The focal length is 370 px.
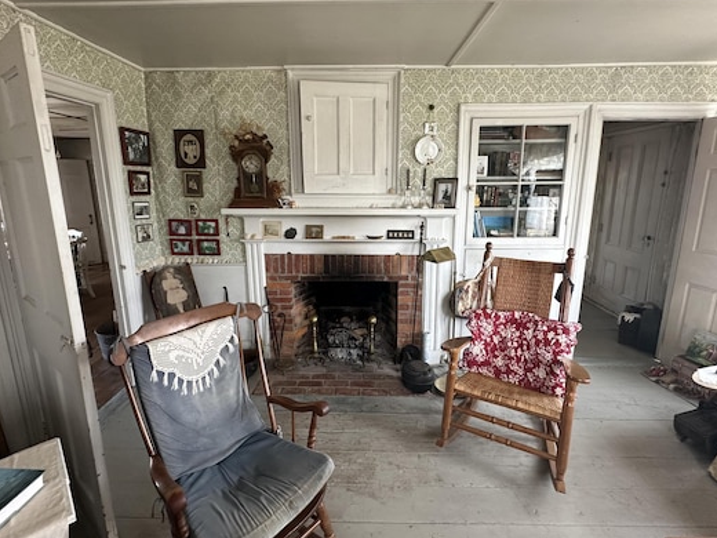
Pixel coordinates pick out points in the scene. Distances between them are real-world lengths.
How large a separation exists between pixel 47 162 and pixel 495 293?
90.7 inches

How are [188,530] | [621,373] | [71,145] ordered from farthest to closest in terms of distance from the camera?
1. [71,145]
2. [621,373]
3. [188,530]

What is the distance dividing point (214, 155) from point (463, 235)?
82.0 inches

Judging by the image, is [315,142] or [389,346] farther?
[389,346]

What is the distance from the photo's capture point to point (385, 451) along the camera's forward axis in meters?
2.17

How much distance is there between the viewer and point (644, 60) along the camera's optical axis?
2.60 m

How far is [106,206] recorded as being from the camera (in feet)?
8.07

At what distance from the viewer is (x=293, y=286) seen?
308 cm

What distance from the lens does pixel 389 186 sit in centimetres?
288

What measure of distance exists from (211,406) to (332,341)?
177cm

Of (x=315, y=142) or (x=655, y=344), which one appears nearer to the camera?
(x=315, y=142)

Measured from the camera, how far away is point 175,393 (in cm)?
150

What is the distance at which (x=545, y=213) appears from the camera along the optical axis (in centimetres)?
303

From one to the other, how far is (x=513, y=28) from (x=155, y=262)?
2929 millimetres

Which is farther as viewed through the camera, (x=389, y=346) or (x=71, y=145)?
(x=71, y=145)

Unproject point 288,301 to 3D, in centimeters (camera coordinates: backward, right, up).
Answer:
(-308, -59, -26)

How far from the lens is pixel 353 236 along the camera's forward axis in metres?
2.93

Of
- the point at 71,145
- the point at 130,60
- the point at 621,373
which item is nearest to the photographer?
the point at 130,60

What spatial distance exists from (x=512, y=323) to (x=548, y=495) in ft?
2.90

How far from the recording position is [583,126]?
111 inches

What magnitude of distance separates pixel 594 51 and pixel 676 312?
214 centimetres

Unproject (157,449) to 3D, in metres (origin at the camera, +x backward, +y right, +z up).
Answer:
(-1.44, -0.78, -0.69)

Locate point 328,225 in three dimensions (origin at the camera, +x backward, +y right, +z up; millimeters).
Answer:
(-2907, -240, 351)
